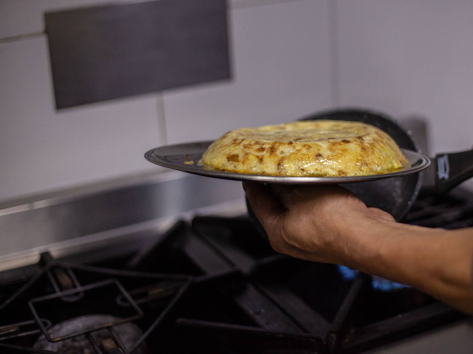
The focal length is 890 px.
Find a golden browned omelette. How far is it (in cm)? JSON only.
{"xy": [305, 151], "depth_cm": 98.0}
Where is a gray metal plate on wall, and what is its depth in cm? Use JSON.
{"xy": [137, 47], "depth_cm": 130.5}
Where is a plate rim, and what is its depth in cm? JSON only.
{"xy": [281, 180], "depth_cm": 89.9}
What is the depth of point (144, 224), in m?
1.37
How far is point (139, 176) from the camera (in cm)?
136.1
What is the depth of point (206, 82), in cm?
138.9
